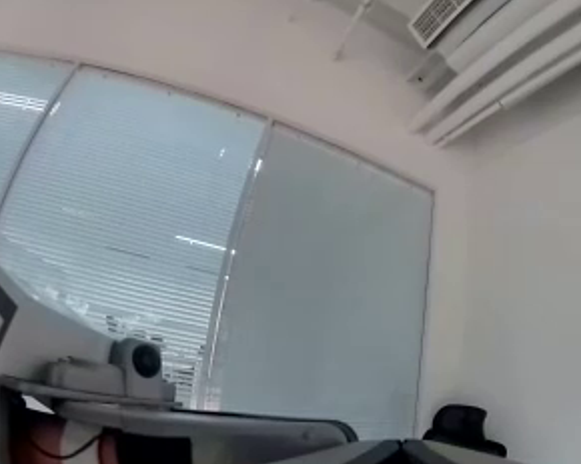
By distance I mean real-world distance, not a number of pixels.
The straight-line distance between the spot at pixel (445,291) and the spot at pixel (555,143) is four feet.
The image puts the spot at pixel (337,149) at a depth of six feet.
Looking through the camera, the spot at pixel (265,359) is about four feet away.
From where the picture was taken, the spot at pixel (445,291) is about six feet away.
